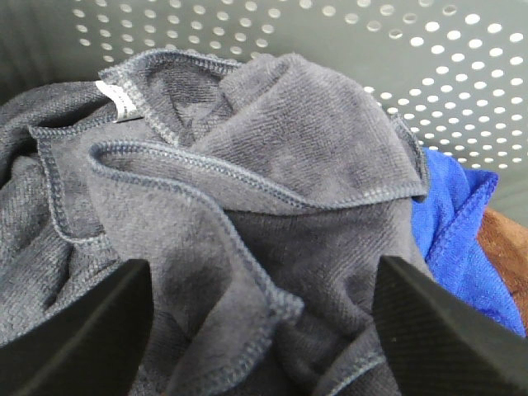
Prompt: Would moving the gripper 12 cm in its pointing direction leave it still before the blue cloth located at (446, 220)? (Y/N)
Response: N.

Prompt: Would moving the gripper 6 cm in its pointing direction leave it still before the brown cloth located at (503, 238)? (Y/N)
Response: Y.

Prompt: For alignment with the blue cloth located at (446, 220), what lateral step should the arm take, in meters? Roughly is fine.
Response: 0.10 to the right

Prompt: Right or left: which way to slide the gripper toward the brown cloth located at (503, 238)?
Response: right

